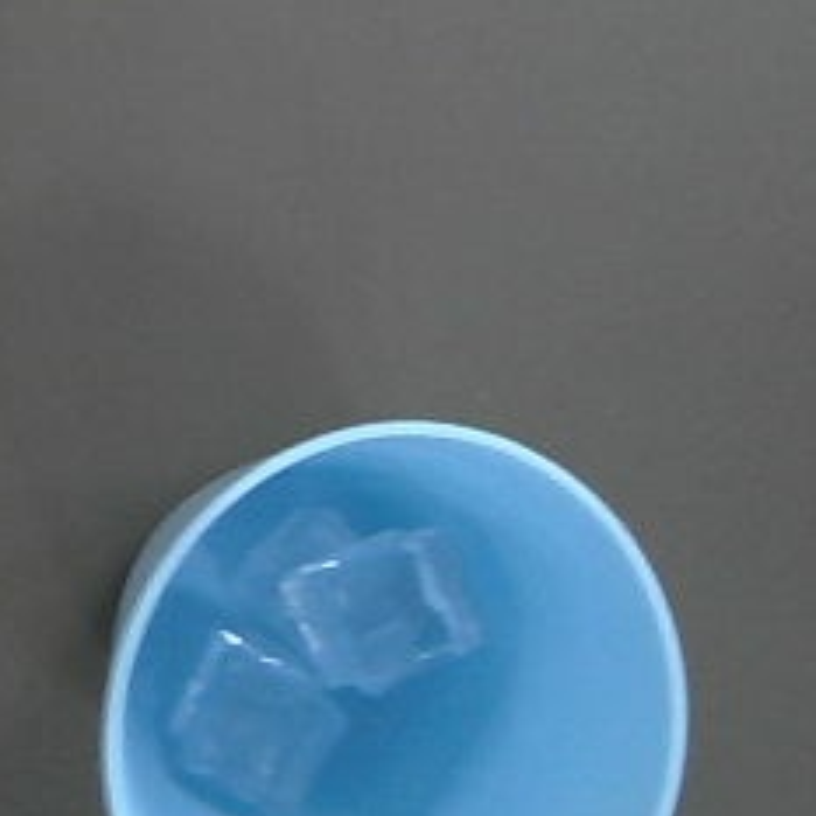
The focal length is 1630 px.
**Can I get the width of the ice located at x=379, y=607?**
3.1 cm

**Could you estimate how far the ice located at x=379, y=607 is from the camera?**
28.9 cm

